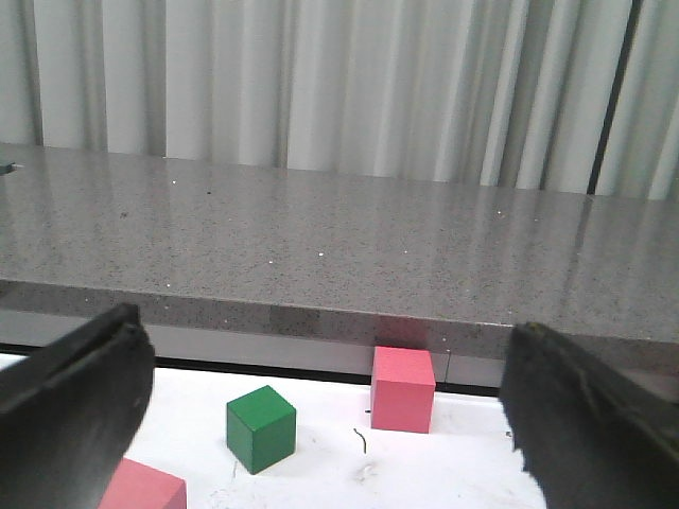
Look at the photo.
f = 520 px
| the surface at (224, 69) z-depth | 112 cm. |
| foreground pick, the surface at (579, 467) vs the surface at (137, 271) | The surface at (579, 467). |
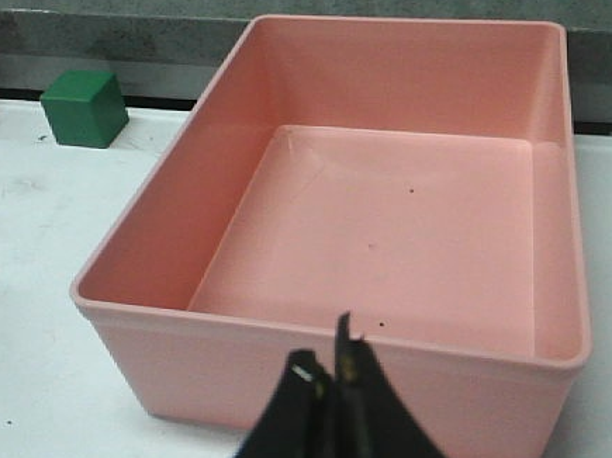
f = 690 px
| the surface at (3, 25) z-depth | 64 cm. |
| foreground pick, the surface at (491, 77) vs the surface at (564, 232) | The surface at (564, 232). |
